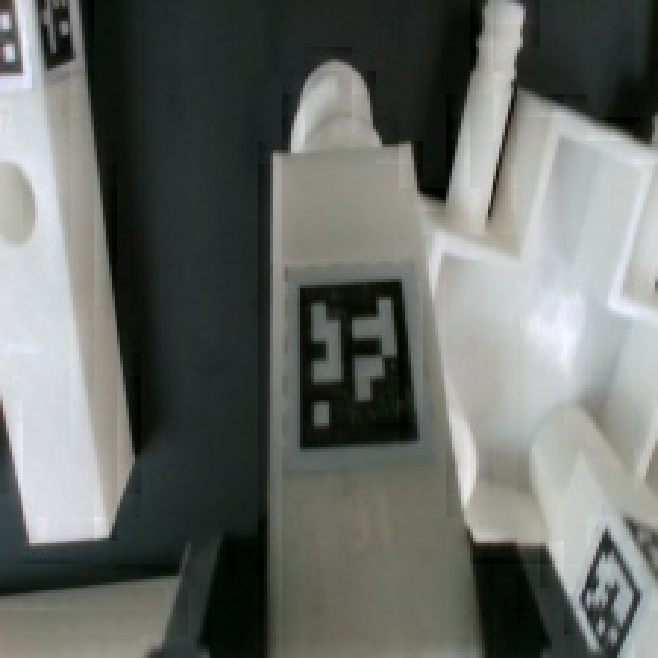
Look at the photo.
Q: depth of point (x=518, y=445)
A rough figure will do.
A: 8 inches.
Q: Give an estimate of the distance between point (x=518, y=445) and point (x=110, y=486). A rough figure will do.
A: 7 inches.
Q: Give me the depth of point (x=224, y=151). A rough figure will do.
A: 7 inches.
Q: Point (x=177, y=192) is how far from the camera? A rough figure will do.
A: 7 inches.
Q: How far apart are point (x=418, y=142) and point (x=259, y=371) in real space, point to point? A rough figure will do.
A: 3 inches.
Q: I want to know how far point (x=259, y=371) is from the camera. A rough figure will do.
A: 8 inches.
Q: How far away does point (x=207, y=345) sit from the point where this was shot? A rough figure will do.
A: 8 inches.
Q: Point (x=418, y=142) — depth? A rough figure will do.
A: 7 inches.
